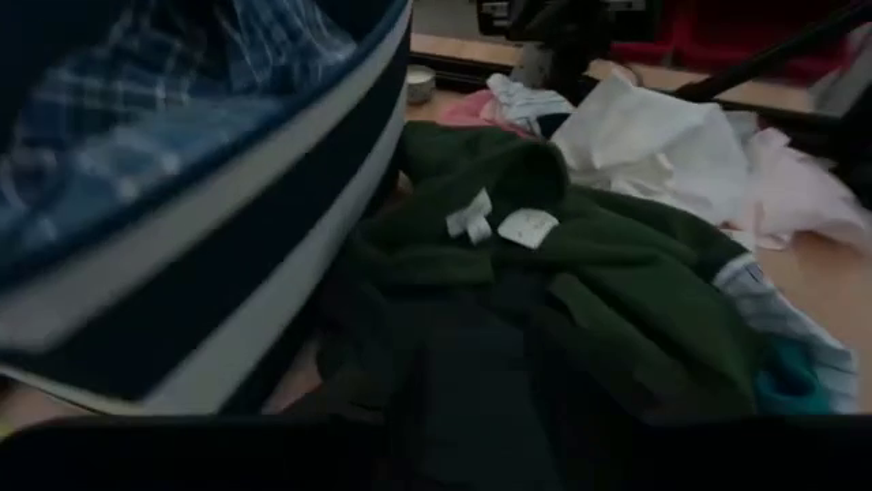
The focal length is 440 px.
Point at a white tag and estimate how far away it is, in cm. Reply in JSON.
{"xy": [525, 227], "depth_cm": 35.8}
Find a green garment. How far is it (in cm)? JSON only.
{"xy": [658, 336], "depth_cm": 28.7}
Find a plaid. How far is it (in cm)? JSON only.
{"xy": [743, 284], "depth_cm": 30.3}
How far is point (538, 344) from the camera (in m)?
0.098
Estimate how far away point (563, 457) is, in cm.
8.4
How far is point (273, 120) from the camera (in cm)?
18.3
